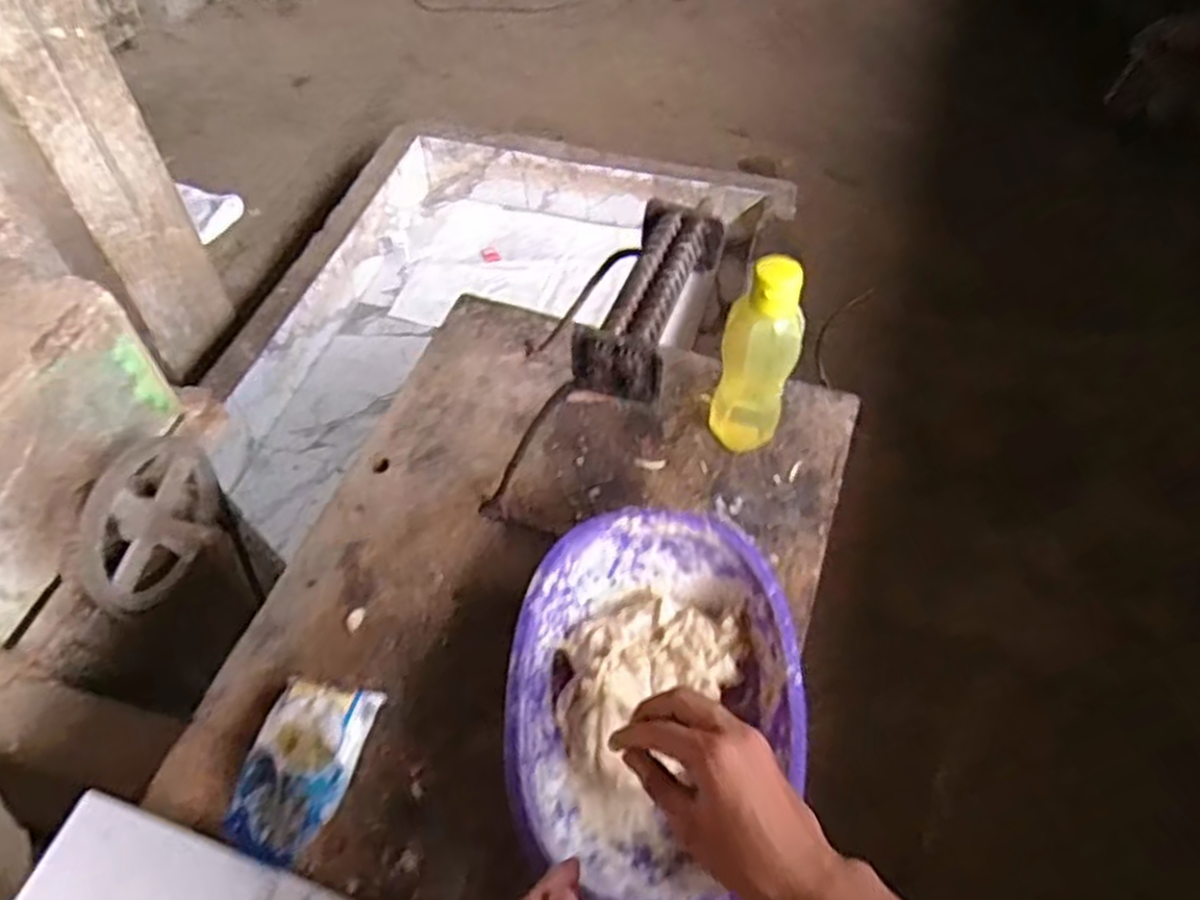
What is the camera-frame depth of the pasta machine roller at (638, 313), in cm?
64.0
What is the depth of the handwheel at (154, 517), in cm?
95.2
